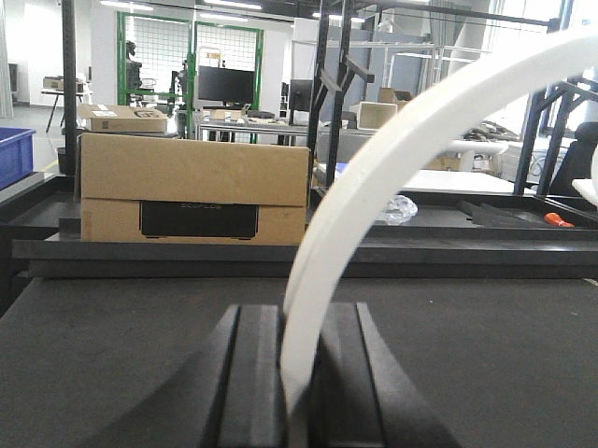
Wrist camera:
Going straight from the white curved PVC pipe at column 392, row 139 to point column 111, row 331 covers 77 cm.
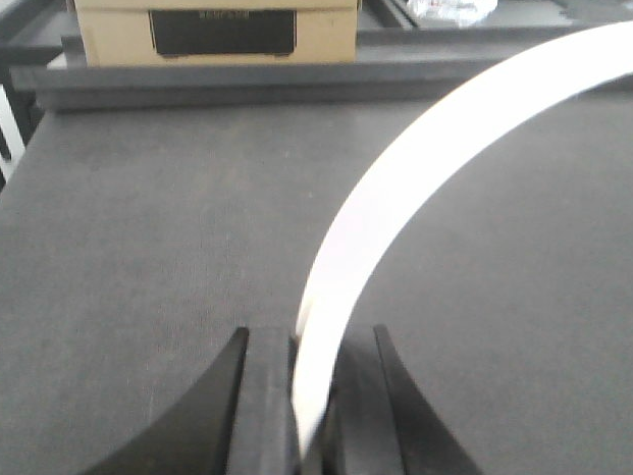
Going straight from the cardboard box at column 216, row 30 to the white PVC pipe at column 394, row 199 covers 82 cm.
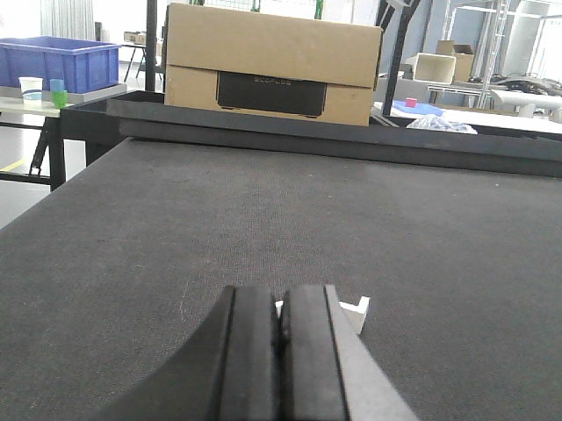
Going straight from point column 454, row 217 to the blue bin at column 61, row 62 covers 130 cm.
